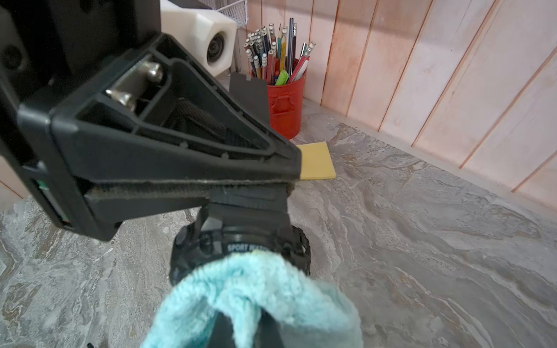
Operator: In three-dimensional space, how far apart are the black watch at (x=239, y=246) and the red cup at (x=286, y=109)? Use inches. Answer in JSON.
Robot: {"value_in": 14.6}
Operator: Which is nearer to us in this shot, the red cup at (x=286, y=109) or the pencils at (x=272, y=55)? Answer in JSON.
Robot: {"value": "pencils"}
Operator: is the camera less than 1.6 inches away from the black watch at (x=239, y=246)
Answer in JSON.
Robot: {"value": false}
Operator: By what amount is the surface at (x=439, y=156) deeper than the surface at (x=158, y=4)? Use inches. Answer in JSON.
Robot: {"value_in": 15.0}
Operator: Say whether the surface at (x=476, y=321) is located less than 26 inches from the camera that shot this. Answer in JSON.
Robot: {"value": true}
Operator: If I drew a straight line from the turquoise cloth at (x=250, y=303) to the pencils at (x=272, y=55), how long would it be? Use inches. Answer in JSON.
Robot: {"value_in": 12.8}
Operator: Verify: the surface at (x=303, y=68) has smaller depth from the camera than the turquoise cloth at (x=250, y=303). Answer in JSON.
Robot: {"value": false}
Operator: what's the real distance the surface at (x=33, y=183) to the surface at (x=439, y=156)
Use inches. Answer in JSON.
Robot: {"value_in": 21.4}
